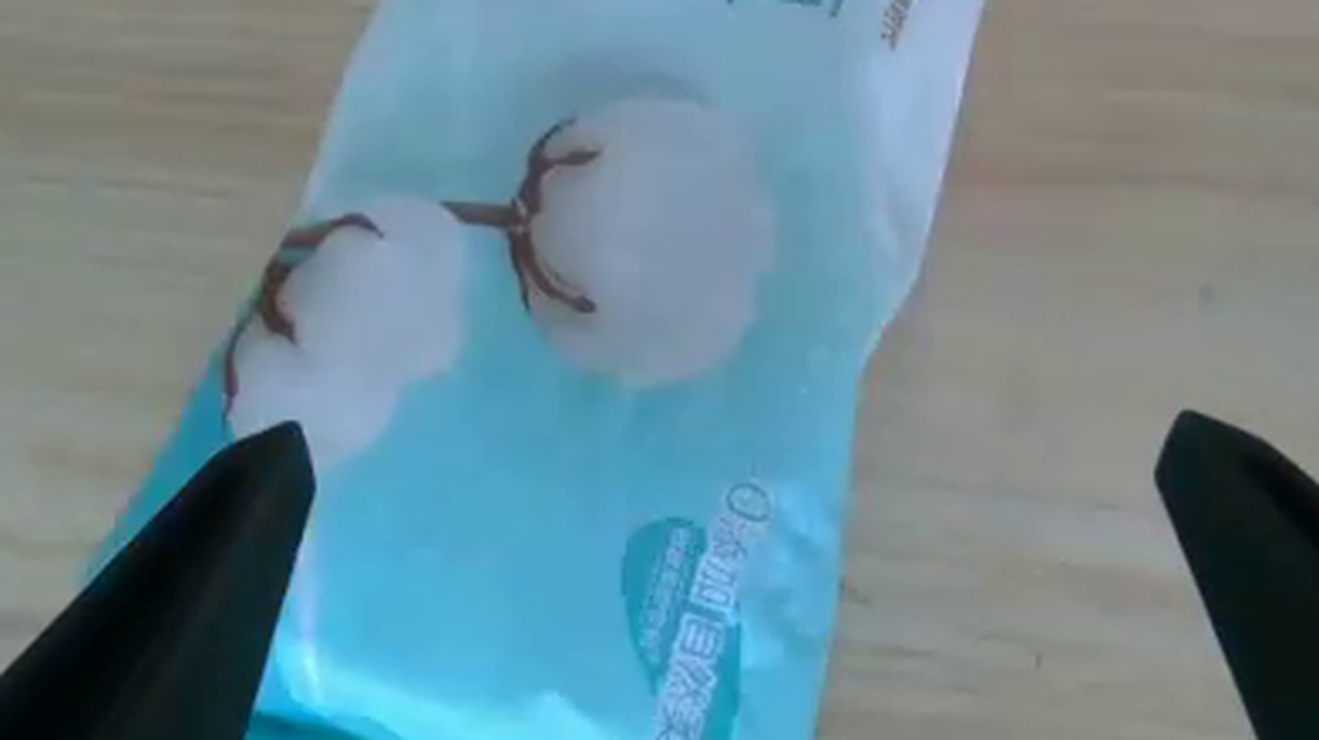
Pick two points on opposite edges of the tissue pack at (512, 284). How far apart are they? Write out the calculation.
Real span ≈ 11.1 cm
Endpoints: (306, 188), (852, 444)
Span in the image = √((852 - 306)² + (444 - 188)²) = 603 px
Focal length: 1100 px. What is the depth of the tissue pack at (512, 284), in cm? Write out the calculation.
Depth = focal length · real span / span in the image = 1100 · 11.1 / 603 = 20.2 cm
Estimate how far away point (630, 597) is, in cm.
18.6
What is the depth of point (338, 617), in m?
0.183
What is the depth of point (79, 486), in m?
0.237
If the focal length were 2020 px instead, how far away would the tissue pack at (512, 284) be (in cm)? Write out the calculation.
Depth = focal length · real span / span in the image = 2020 · 11.1 / 603 = 37.2 cm
